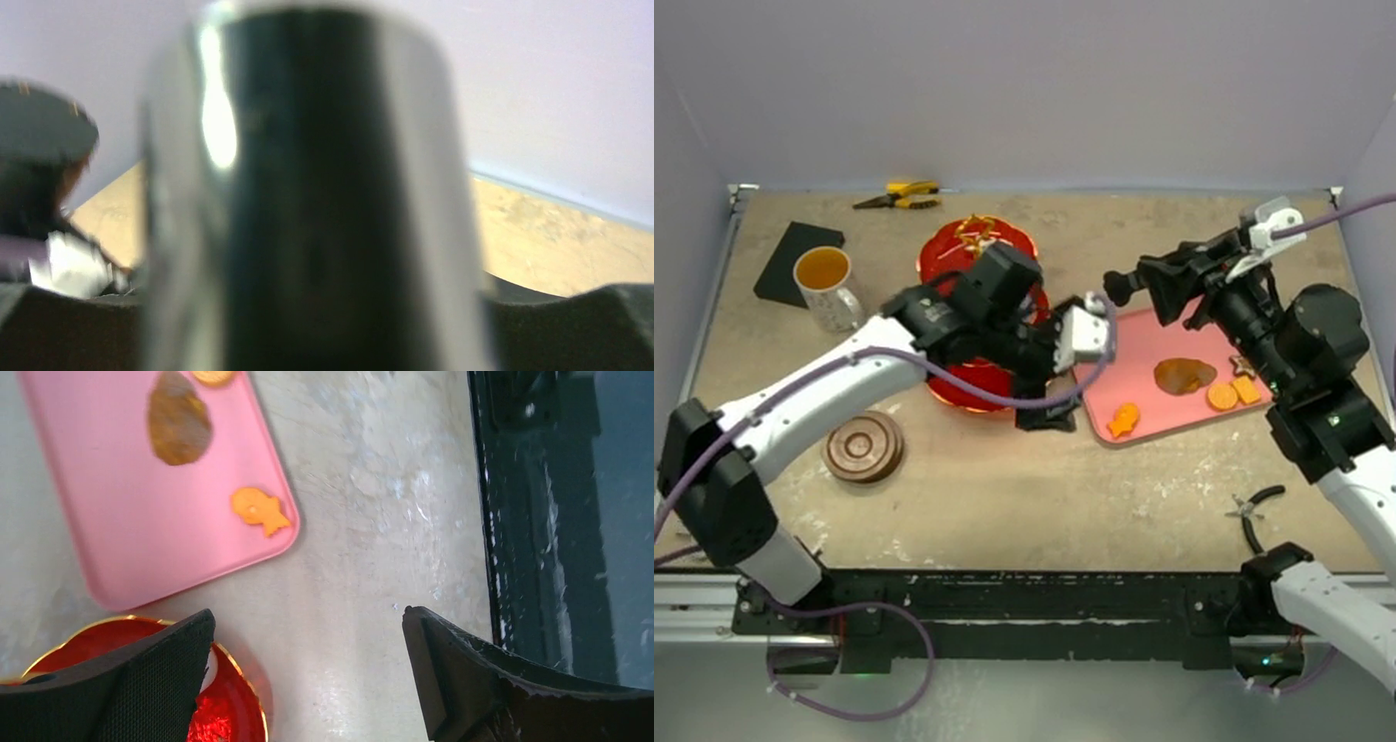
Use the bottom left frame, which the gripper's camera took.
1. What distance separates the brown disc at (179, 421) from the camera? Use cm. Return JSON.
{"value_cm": 32.4}
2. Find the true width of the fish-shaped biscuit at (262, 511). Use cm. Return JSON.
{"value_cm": 3.4}
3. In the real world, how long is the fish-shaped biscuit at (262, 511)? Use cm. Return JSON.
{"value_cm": 6.2}
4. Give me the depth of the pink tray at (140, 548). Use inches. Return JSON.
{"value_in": 13.2}
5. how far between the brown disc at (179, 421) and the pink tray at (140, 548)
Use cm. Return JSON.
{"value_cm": 13.4}
